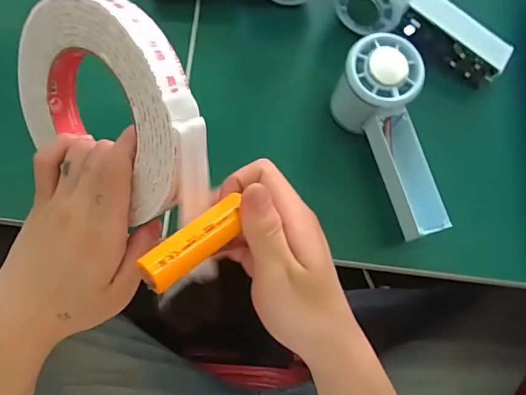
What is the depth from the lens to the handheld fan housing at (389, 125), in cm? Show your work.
Edges: (370, 34), (406, 241)
Real span across the view ≈ 16.6 cm
Span in the image = √((406 − 370)² + (241 − 34)²) = 210 px
Focal length ≈ 450 px
Distance from the camera = focal length × real span ÷ span in the image = 450 × 16.6 ÷ 210 = 35.6 cm
